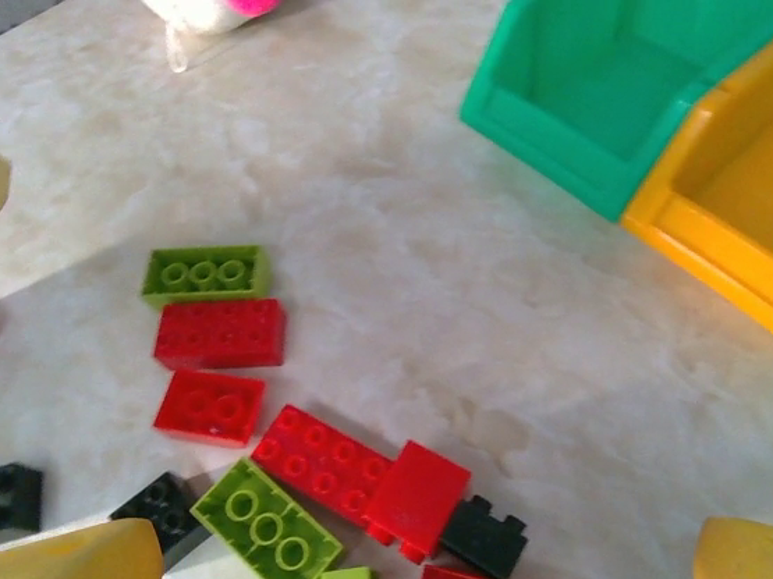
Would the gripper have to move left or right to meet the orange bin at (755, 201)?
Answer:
Right
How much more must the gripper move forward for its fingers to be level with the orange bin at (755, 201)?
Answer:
25.5 cm
